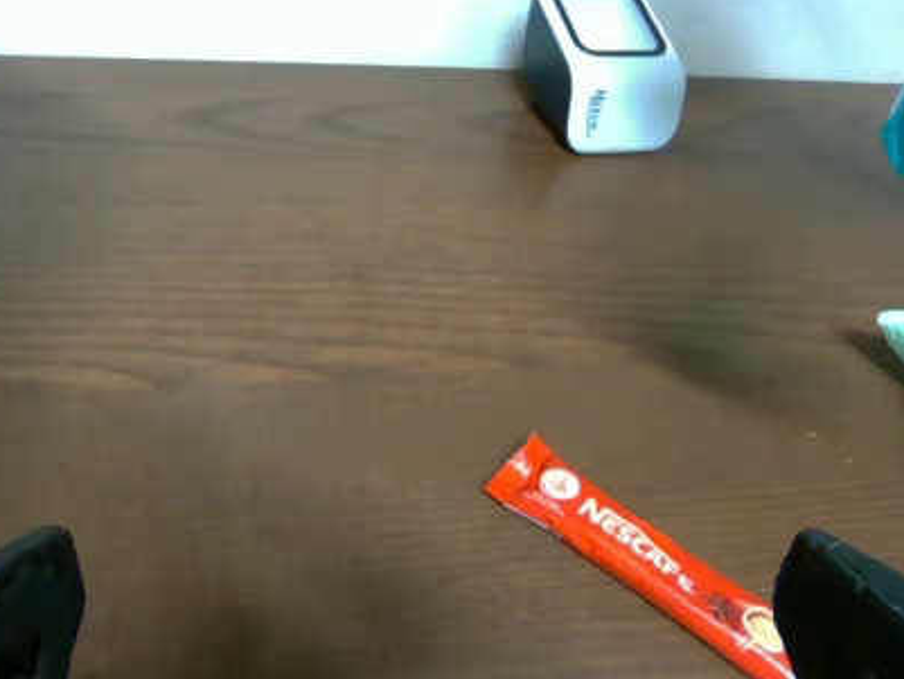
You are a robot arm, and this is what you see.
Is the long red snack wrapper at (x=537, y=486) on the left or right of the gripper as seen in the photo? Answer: Right
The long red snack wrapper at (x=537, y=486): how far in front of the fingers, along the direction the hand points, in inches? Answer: Approximately 6.0 inches
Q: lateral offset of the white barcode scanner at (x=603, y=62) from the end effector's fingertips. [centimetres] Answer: Right by 11.7 centimetres
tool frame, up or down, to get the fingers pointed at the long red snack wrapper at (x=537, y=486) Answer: Down
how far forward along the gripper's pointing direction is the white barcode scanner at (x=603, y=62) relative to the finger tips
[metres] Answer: Approximately 0.434 metres
